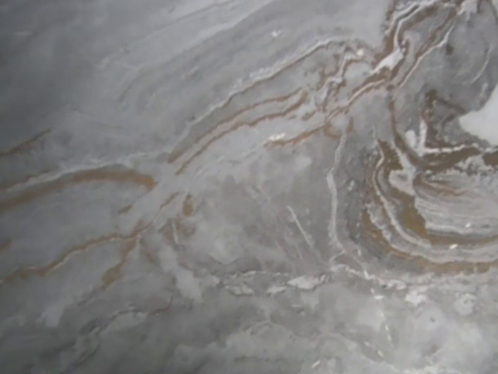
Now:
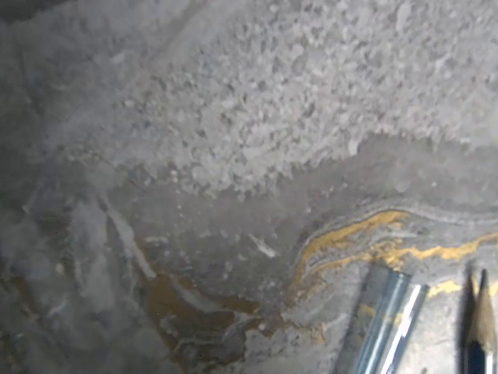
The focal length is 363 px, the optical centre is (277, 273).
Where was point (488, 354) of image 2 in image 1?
out of view
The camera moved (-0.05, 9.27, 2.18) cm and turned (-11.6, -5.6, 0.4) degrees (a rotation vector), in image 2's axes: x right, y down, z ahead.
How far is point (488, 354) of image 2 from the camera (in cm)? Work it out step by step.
Same point in image 1: out of view, so can't triangulate
Depth by eye ~ 9.6 cm
